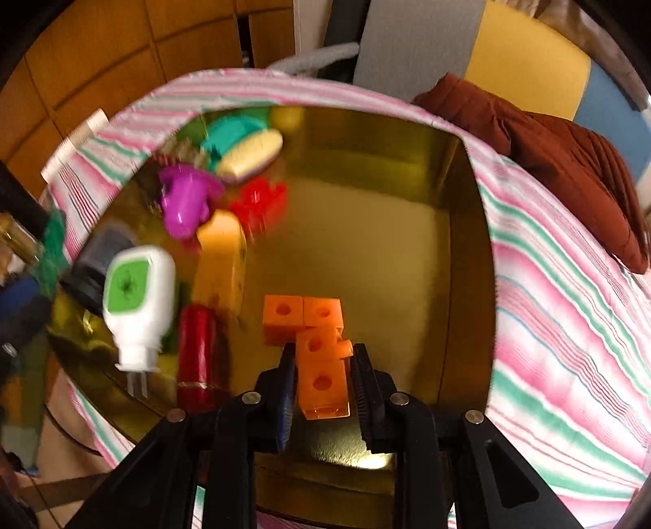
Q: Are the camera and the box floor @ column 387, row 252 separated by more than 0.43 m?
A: No
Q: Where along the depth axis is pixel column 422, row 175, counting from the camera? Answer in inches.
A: 8.4
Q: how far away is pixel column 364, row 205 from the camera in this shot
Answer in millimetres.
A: 197
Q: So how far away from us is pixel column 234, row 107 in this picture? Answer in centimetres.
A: 20.5
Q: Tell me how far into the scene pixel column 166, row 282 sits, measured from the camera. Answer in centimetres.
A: 12.4
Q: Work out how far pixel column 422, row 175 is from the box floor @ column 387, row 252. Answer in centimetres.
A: 10.3
